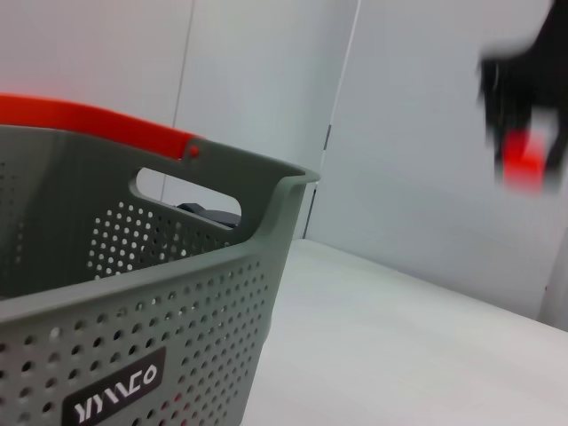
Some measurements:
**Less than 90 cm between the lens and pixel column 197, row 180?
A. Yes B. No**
A. Yes

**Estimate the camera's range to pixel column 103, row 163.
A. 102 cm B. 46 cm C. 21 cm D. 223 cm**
B. 46 cm

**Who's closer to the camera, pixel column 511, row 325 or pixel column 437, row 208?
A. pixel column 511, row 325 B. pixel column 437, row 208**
A. pixel column 511, row 325

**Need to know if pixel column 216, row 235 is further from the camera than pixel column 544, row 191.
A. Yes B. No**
B. No

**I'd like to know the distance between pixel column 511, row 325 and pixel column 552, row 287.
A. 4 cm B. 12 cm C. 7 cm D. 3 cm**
B. 12 cm

